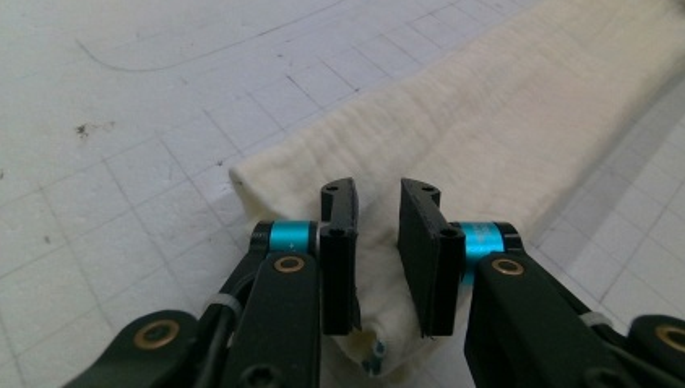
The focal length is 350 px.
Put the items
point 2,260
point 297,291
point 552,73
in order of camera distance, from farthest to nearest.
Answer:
point 552,73
point 2,260
point 297,291

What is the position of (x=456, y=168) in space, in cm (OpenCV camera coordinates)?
(4.2, -0.9, 12.8)

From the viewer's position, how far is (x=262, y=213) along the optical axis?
0.330ft

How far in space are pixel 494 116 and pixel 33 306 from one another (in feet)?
0.574

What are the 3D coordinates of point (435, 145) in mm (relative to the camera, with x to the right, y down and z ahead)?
(36, -19, 136)

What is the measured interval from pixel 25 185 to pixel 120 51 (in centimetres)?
7.3

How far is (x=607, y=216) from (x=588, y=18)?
0.462ft

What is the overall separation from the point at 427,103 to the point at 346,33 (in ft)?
0.204

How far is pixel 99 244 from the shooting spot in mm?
108

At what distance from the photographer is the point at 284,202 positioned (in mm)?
102

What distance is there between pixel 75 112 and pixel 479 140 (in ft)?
0.519

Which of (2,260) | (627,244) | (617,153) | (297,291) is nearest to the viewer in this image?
(297,291)

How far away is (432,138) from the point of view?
138 mm

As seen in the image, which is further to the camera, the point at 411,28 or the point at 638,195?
the point at 411,28

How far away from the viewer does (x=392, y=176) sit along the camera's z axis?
0.120 m

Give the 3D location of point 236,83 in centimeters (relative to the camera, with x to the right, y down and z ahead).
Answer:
(-4.6, -4.8, 15.2)

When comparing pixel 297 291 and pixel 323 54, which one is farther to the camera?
pixel 323 54

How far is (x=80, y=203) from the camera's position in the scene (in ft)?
0.374

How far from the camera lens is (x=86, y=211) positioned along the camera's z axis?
11.3cm

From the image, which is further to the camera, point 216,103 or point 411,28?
point 411,28

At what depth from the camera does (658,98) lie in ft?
0.590

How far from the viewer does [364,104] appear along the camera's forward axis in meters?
0.143

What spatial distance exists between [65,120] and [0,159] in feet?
0.077
